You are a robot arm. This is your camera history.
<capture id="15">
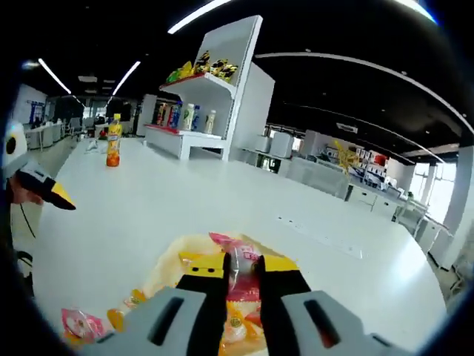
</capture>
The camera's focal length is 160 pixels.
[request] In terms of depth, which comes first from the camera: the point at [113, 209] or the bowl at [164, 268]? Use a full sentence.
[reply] Comparing the point at [113, 209] with the bowl at [164, 268], the nearer to the camera is the bowl at [164, 268].
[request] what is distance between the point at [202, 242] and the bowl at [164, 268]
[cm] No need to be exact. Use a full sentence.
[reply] The distance from the point at [202, 242] to the bowl at [164, 268] is 9 centimeters.
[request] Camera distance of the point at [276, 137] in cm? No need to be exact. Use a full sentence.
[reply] Seen from the camera, the point at [276, 137] lies at a depth of 246 centimeters.
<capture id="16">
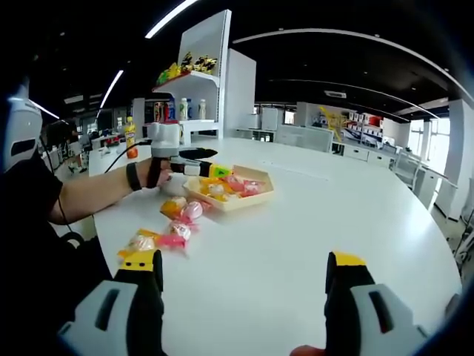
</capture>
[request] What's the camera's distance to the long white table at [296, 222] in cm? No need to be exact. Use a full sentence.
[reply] The distance from the camera to the long white table at [296, 222] is 27 centimeters.
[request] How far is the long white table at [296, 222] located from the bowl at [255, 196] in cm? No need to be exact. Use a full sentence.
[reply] Between the long white table at [296, 222] and the bowl at [255, 196], the distance is 9 centimeters.
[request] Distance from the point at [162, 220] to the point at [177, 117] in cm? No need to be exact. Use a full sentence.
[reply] Measured in 3D, the distance from the point at [177, 117] to the point at [162, 220] is 117 centimeters.
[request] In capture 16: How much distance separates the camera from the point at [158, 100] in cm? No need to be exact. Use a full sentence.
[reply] Looking through the camera, the point at [158, 100] is about 530 centimeters away.
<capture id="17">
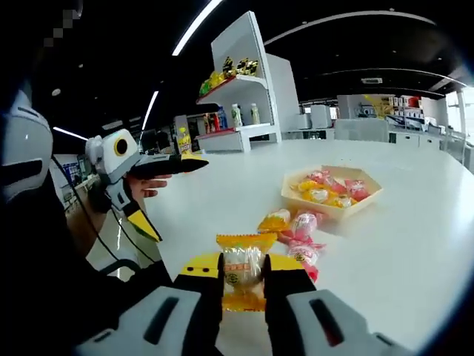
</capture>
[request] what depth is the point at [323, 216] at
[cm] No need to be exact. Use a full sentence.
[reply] Along the camera's viewing axis, the point at [323, 216] is 20 centimeters out.
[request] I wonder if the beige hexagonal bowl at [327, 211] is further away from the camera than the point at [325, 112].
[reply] No.
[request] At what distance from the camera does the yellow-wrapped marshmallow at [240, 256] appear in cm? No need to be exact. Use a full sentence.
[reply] The depth of the yellow-wrapped marshmallow at [240, 256] is 10 centimeters.
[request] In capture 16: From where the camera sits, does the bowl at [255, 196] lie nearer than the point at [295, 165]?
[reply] Yes.
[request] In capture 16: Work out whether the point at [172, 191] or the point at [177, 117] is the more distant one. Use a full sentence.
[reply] Between the point at [172, 191] and the point at [177, 117], the one lying at greater depth is the point at [177, 117].
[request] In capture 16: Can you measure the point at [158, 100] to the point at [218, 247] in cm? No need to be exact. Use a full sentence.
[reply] distance from the point at [158, 100] to the point at [218, 247] is roughly 713 centimeters
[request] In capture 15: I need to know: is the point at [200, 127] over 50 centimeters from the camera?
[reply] Yes.
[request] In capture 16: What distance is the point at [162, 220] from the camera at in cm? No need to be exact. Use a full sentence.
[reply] From the look of it, the point at [162, 220] is 25 centimeters from the camera.
